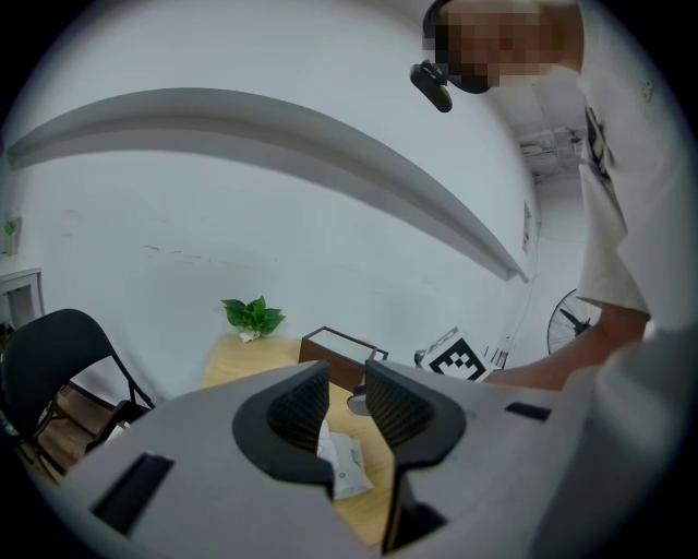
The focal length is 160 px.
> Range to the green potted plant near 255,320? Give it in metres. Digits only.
0.483
